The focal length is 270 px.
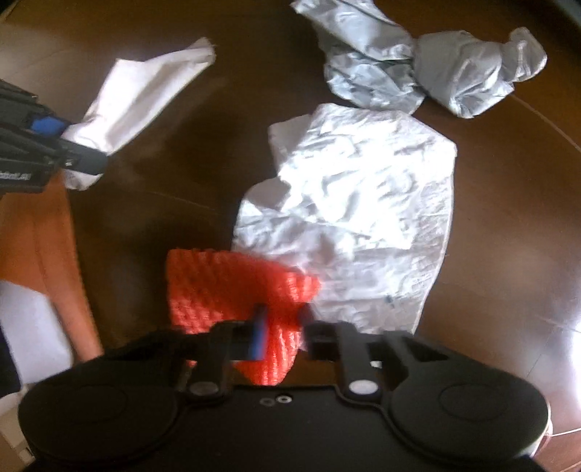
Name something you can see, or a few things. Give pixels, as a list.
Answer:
- orange-red foam mesh fruit sleeve [235, 287]
- orange seat cushion [48, 247]

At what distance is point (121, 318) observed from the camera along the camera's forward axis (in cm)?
20.8

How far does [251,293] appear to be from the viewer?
14.2 cm

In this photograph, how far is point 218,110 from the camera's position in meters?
0.159

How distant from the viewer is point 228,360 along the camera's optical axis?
2.80 inches

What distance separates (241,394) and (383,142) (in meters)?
0.131

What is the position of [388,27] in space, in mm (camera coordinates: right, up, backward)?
(56, 122, -104)

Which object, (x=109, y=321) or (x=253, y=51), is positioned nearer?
(x=253, y=51)

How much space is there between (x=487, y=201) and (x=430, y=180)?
0.047 m

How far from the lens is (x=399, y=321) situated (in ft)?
0.511

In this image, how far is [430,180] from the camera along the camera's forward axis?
0.134m

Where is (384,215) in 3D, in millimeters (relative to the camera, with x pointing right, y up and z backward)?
(53, 17, -140)

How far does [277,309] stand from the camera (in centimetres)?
13.3

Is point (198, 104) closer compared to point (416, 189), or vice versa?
point (416, 189)

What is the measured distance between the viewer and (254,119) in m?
0.157

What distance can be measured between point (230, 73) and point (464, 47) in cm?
14.7

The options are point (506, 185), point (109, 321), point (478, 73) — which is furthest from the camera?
point (109, 321)

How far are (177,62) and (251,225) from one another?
0.418ft
